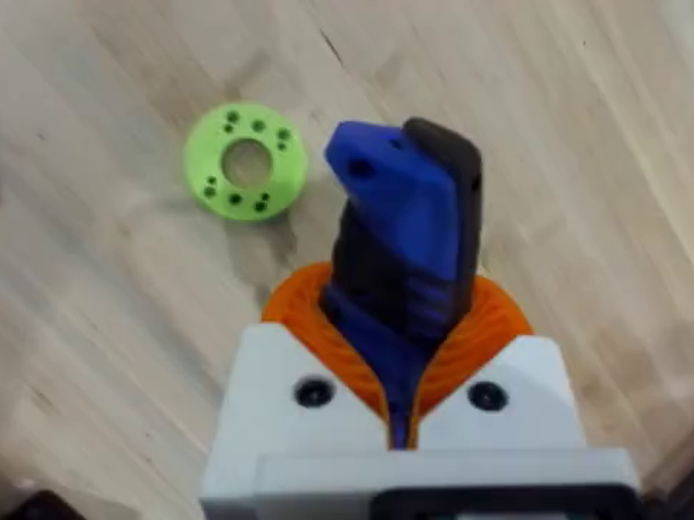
What is the distance between point (392,327) and the screwdriver at (407,246), measured point to point? Tell me briefly. roughly 2.9 centimetres
Judge whether point (217,188) lies more than 80 centimetres away from the camera. No
How much farther off is point (263,143) than point (392,327)? Tell me briefly. by 22.4 centimetres
camera to the screwdriver at (407,246) distance pls
Tell me briefly. It's 15.7 centimetres away.
Let me know the depth of point (524,246). Tell me briefly. It's about 47.1 centimetres away.
is point (52,280) more distant from the lens than point (360,330) Yes
How far off is point (263,143) from point (52,280)? Tell me briefly. ~18.3 centimetres
